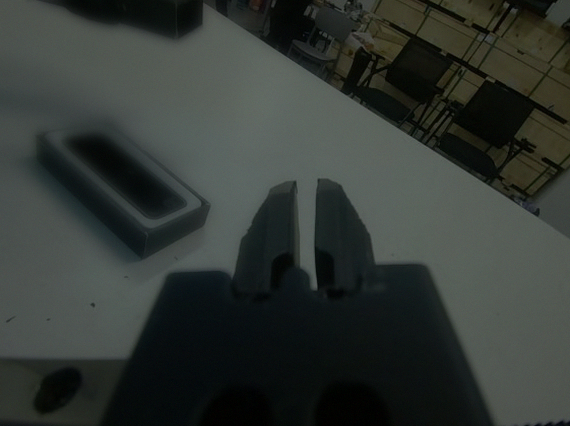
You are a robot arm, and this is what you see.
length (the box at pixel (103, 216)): 0.11 m.
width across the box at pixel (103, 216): 0.05 m.
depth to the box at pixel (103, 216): 0.18 m.
